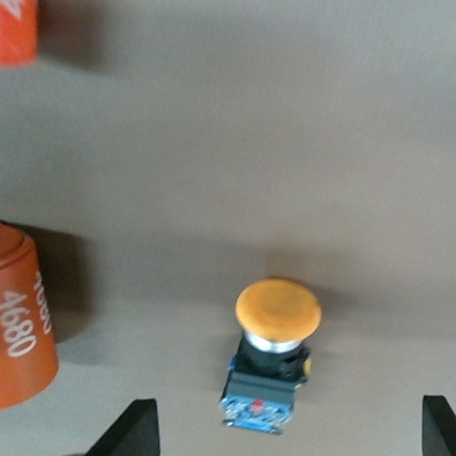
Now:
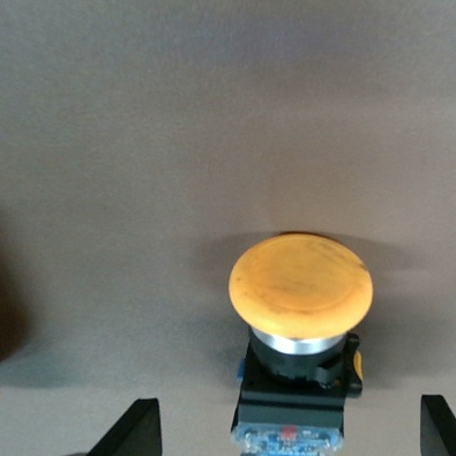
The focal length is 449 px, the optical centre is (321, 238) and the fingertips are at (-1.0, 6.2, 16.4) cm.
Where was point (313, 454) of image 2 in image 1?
[271, 424]
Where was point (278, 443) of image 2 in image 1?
[250, 413]
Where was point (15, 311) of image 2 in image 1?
[86, 308]
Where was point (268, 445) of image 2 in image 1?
[243, 413]
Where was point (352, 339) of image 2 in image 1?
[305, 351]
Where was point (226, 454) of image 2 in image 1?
[213, 419]
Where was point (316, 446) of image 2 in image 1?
[274, 417]
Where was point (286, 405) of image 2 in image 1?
[259, 386]
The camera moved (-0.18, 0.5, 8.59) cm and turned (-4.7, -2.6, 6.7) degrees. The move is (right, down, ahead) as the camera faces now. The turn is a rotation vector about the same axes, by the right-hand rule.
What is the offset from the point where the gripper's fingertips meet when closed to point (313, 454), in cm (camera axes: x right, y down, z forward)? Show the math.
Match in image 1: (271, 424)
Lens distortion: small
Corrected for the turn = (271, 424) rotated by (4.7, 2.6, -6.7) degrees = (312, 385)
Shift in y = 385 - 454 = -69 px
Pixels from centre = 385 - 238 = 147 px
Depth = (focal length * move down - pixels from centre * move ahead) / shift = (449 * 0.5 - 147 * 8.59) / (-69) = (224.5 - 1262.73) / (-69) = -1038.23 / (-69) = 15.0 cm
Right of the camera = (x - centre x) * depth / focal length = (313 - 321) * 15.0 / 449 = -0.3 cm
Down from the camera = (y - centre y) * depth / focal length = (454 - 238) * 15.0 / 449 = 7.2 cm
Offset = (right, down, depth) - fingertips = (-0.3, 7.2, 15.0) - (-1.0, 6.2, 16.4) = (0.7, 1.0, -1.4) cm
Between the fingers? yes
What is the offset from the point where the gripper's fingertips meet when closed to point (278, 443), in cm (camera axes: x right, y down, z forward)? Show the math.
Match in image 1: (250, 413)
Lens distortion: small
Corrected for the turn = (250, 413) rotated by (4.7, 2.6, -6.7) degrees = (290, 377)
Shift in y = 377 - 443 = -66 px
Pixels from centre = 377 - 238 = 139 px
Depth = (focal length * move down - pixels from centre * move ahead) / shift = (449 * 0.5 - 139 * 8.59) / (-66) = (224.5 - 1194.01) / (-66) = -969.51 / (-66) = 14.7 cm
Right of the camera = (x - centre x) * depth / focal length = (278 - 321) * 14.7 / 449 = -1.4 cm
Down from the camera = (y - centre y) * depth / focal length = (443 - 238) * 14.7 / 449 = 6.7 cm
Offset = (right, down, depth) - fingertips = (-1.4, 6.7, 14.7) - (-1.0, 6.2, 16.4) = (-0.4, 0.5, -1.7) cm
Between the fingers? yes
